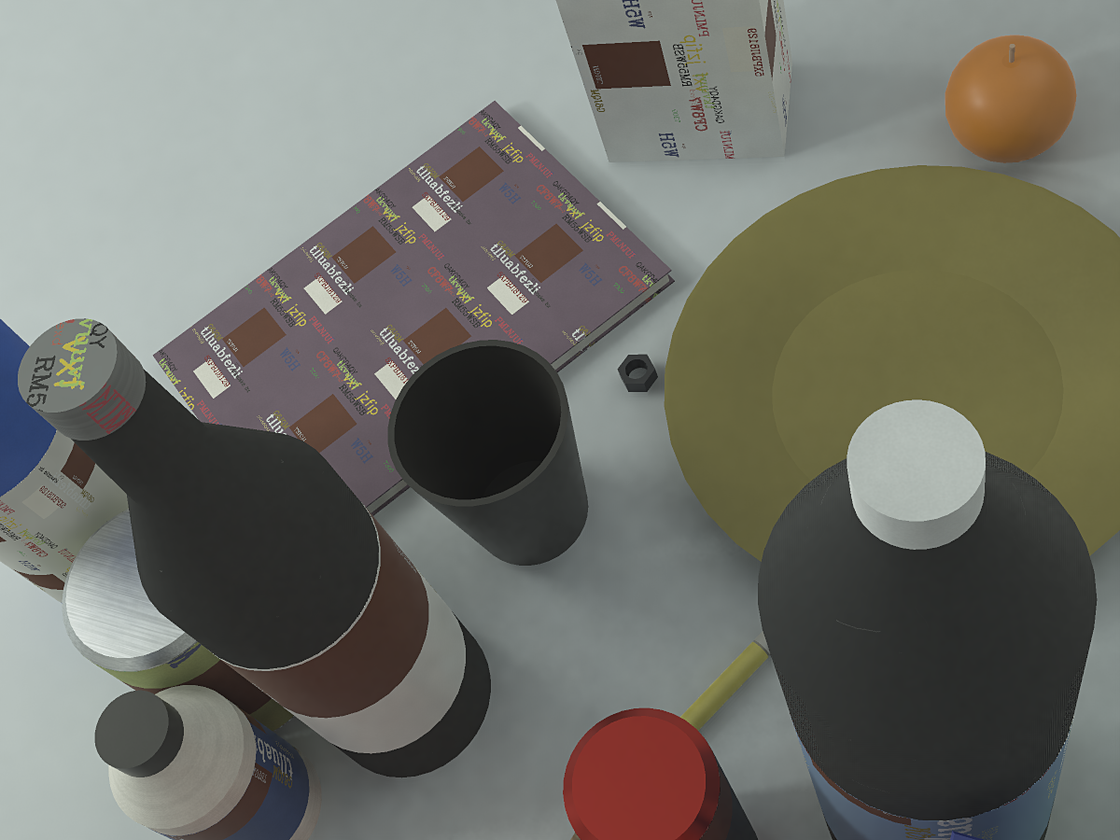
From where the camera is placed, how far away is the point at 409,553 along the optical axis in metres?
0.704

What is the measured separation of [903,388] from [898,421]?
0.354m

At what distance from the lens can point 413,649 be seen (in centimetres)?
57.1

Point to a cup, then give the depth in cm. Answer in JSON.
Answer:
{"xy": [491, 446], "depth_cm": 69.2}

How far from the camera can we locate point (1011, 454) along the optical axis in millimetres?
653

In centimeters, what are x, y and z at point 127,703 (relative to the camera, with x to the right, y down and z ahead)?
(-16.4, 10.7, 56.4)

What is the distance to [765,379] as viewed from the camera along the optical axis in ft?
2.286

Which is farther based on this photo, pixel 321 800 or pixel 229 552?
pixel 321 800

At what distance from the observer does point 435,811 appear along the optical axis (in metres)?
0.642

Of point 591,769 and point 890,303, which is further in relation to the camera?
point 890,303

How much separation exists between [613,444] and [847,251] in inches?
5.74

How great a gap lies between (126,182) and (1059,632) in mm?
644

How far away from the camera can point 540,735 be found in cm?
64.7

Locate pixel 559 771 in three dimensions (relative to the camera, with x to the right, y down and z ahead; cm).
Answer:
(0.0, 15.1, 63.8)

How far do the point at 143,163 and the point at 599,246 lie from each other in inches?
11.52

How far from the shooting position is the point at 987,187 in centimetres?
70.1

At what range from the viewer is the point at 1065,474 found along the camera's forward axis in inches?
25.10

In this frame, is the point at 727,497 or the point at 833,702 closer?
the point at 833,702
